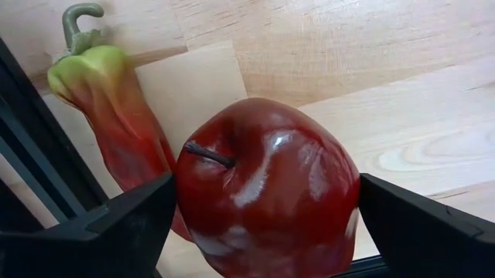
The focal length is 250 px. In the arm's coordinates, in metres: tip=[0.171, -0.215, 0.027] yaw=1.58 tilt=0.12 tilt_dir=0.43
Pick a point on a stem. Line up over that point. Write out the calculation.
Stem: at (193, 147)
Going straight down, the gripper lands at: (272, 184)
Offset right in the picture ≈ -0.031 m
Offset up in the picture ≈ 0.020 m
Picture right, in the arm's axes = (cos(yaw), sin(yaw)) = (cos(1.58), sin(1.58)) = (-0.009, 1.000)
Picture up, in the arm's axes = (-sin(yaw), cos(yaw)) = (-1.000, -0.009)
Move = offset right · picture right + offset up · picture up = -0.031 · (-0.009, 1.000) + 0.020 · (-1.000, -0.009) = (-0.020, -0.031) m
Target = tip + move = (0.171, -0.215) + (-0.020, -0.031) = (0.151, -0.246) m
Length of the move = √((-0.020)² + (-0.031)²) = 0.037 m
Lined up before the move (within 0.02 m)? 0.037 ≥ 0.02, so no
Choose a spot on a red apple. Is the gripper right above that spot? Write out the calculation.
Red apple: at (267, 174)
Going straight down, the gripper lands at: (272, 184)
Offset right in the picture ≈ -0.005 m
Offset up in the picture ≈ 0.018 m
Picture right, in the arm's axes = (cos(yaw), sin(yaw)) = (cos(1.58), sin(1.58)) = (-0.009, 1.000)
Picture up, in the arm's axes = (-sin(yaw), cos(yaw)) = (-1.000, -0.009)
Move = offset right · picture right + offset up · picture up = -0.005 · (-0.009, 1.000) + 0.018 · (-1.000, -0.009) = (-0.018, -0.005) m
Target = tip + move = (0.171, -0.215) + (-0.018, -0.005) = (0.153, -0.220) m
Length of the move = √((-0.018)² + (-0.005)²) = 0.019 m
Lined up (within 0.02 m)? 0.019 < 0.02, so yes
